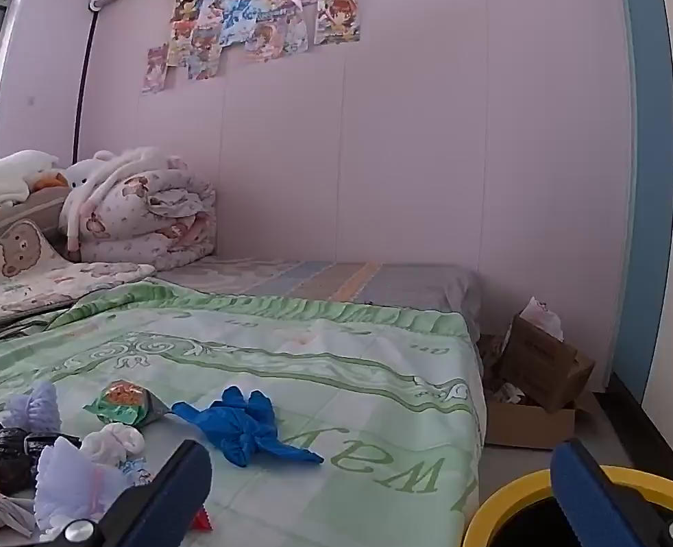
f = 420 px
Q1. How far does the camera sit from the surface at column 466, row 214, in m?
A1. That's 1.61 metres.

Q2. How far into the scene is the open cardboard box at pixel column 538, row 376, counting from the camera, in m?
A2. I'd say 1.30 metres.

Q3. Tell which is farther away: the blue glove at pixel column 242, row 425 or the surface at column 605, row 67.
A3. I'd go with the surface at column 605, row 67.

Q4. Okay, the surface at column 346, row 458 versus the surface at column 401, row 61: which one's closer to the camera?
A4. The surface at column 346, row 458 is in front.

Q5. How far does the surface at column 340, row 121 lie from the point of view of this shot, in m?
A5. 1.71 metres, roughly.

